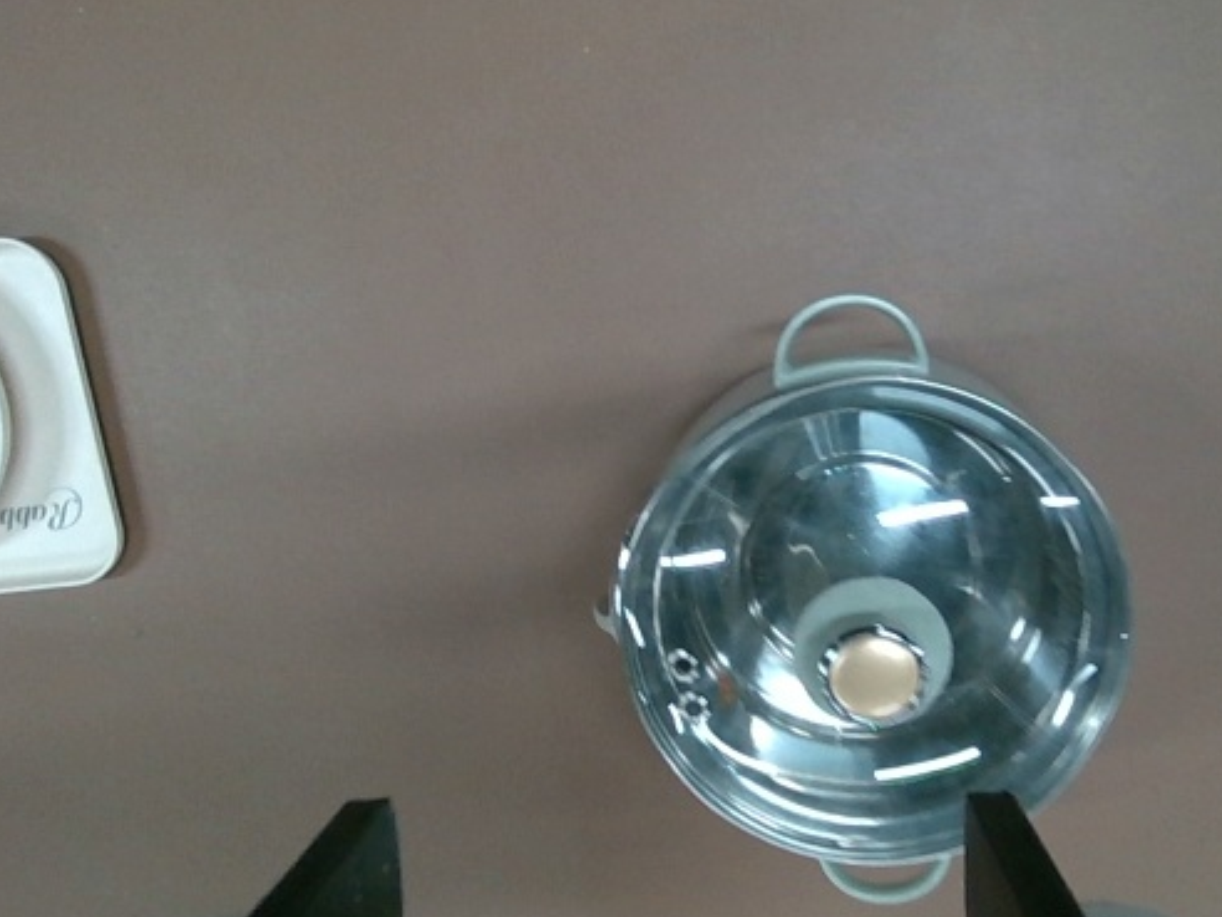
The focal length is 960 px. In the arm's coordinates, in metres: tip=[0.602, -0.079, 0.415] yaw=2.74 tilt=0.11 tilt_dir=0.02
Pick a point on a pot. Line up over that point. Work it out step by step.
Pot: at (865, 612)
Where the gripper would land: (788, 459)
Error right in the picture ≈ 0.039 m
Error up in the picture ≈ -0.044 m
Picture right, in the arm's axes = (cos(yaw), sin(yaw)) = (cos(2.74), sin(2.74)) = (-0.920, 0.391)
Picture up, in the arm's axes = (-sin(yaw), cos(yaw)) = (-0.391, -0.920)
Move = error right * picture right + error up * picture up = 0.039 * (-0.920, 0.391) + (-0.044) * (-0.391, -0.920) = (-0.019, 0.056) m
Target = tip + move = (0.602, -0.079) + (-0.019, 0.056) = (0.583, -0.023) m
Distance to move = sqrt((-0.019)^2 + 0.056^2) = 0.059 m
Lined up already (within 0.02 m)? 0.059 >= 0.02, so no
